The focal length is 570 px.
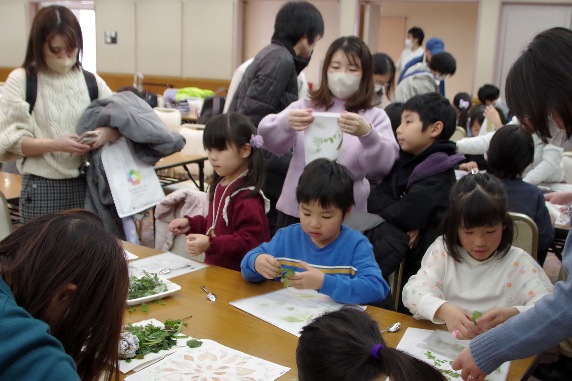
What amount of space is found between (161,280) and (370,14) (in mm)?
8649

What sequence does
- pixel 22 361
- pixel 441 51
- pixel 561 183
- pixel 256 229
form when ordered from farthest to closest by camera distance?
pixel 441 51
pixel 561 183
pixel 256 229
pixel 22 361

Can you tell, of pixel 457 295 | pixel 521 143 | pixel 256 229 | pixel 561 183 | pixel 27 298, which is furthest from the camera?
pixel 561 183

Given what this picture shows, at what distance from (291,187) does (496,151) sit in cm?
111

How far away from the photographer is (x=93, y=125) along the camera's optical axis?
98.7 inches

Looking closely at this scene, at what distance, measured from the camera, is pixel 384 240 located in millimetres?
2311

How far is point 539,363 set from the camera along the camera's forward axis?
118 inches

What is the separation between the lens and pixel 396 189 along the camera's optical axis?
99.6 inches

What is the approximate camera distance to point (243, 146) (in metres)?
2.36

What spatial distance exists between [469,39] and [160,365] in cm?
1162

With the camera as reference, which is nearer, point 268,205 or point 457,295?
point 457,295

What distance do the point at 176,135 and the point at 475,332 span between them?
1.79 metres

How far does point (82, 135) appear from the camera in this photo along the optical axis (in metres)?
2.47

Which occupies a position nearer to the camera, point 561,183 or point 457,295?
point 457,295

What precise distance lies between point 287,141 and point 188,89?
6.87m

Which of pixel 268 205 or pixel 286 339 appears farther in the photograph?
pixel 268 205

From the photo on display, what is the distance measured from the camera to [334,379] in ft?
3.57

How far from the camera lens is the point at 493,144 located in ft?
9.44

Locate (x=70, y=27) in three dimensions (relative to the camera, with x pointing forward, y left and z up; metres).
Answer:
(2.39, 0.92, 0.69)

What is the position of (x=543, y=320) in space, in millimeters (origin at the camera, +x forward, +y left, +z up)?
(1209, -545, -276)

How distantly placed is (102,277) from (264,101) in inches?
75.6

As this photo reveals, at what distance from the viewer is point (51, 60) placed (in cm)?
242

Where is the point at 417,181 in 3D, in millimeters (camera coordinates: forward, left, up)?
(2409, -556, 36)
